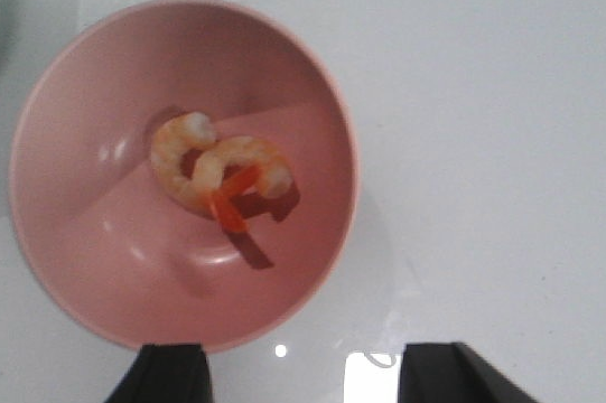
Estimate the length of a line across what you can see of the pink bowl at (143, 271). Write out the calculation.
Physical size ~ 13.3 cm
Edges: (10, 166), (356, 181)
Size in pixels = sqrt((356 - 10)**2 + (181 - 166)**2) = 346 px
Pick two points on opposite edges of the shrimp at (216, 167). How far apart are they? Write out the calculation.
Physical size ~ 6.0 cm
Edges: (156, 134), (270, 198)
Size in pixels = sqrt((270 - 156)**2 + (198 - 134)**2) = 131 px
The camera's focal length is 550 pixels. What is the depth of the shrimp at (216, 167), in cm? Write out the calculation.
Depth = focal length * physical size / size in pixels = 550 * 6.0 / 131 = 25.2 cm
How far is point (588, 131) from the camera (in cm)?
26.7
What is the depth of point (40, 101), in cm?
21.7
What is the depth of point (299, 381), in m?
0.27
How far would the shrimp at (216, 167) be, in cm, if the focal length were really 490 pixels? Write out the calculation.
Depth = focal length * physical size / size in pixels = 490 * 6.0 / 131 = 22.4 cm
